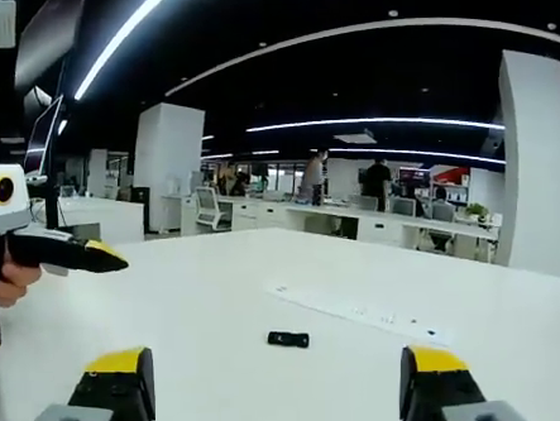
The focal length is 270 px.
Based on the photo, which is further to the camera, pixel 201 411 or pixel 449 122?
pixel 449 122

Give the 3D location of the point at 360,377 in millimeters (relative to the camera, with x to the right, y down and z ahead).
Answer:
(70, 140, 187)

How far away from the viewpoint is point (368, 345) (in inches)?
9.44

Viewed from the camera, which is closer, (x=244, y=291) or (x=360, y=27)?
(x=244, y=291)

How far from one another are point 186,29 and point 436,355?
340.9 cm

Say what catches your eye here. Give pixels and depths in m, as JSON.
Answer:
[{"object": "long pale strip", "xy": [359, 309], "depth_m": 0.334}]

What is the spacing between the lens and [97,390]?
0.059 m

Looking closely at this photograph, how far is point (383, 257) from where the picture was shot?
656 mm

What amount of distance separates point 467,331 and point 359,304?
0.530 ft

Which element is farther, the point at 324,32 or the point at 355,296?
the point at 324,32

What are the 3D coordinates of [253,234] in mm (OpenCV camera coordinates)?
(-91, 82, 910)

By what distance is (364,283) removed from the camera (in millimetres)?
442

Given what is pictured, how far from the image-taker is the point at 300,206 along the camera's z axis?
297.8 cm

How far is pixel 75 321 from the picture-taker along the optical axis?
8.59 inches

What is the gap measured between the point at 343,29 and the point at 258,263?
9.219 ft

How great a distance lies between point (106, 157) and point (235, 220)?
3.760 metres

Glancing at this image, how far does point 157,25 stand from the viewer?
2.279m

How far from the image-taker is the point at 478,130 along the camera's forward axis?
12.268 feet
